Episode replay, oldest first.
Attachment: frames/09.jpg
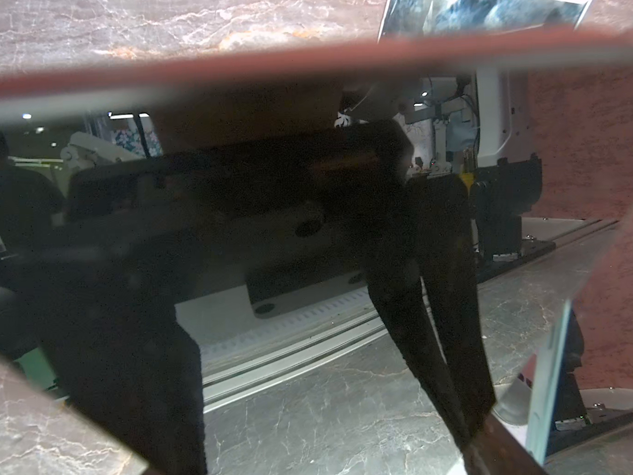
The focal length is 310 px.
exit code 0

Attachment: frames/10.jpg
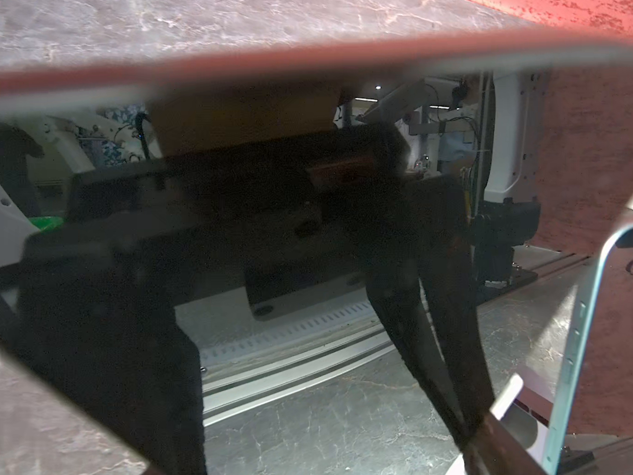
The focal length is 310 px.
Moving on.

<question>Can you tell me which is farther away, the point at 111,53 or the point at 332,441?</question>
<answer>The point at 111,53.</answer>
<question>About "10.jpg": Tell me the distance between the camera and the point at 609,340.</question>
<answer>0.118 m.</answer>
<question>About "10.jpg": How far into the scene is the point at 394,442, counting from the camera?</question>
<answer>0.213 m.</answer>
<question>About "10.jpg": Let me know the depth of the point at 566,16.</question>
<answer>0.419 m.</answer>
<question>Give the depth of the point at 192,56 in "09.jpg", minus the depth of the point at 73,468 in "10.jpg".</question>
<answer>0.055 m.</answer>
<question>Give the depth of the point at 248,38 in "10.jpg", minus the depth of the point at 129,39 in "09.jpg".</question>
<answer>0.086 m.</answer>
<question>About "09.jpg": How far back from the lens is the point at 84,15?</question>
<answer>0.266 m.</answer>
